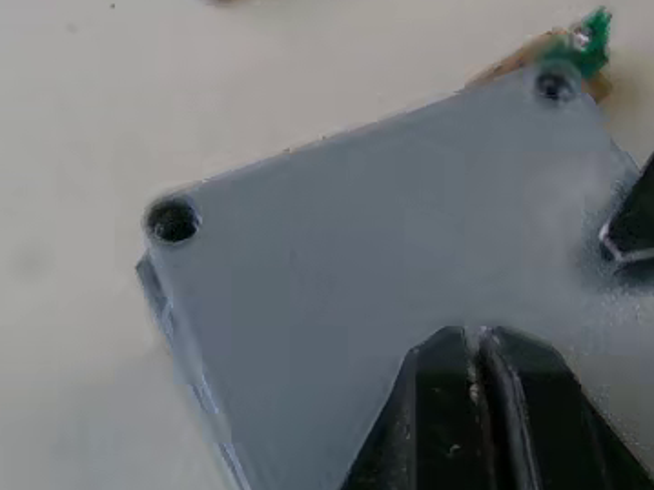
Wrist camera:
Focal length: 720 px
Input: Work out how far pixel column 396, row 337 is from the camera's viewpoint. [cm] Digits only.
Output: 10.3
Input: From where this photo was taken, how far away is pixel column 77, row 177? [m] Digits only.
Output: 0.174
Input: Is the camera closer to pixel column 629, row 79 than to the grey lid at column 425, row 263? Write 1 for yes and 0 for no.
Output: 0
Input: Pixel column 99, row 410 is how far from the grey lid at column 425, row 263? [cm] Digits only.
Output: 8.0
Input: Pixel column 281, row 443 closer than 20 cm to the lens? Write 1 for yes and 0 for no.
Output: 1
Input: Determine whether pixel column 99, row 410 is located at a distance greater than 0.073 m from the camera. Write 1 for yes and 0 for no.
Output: 1
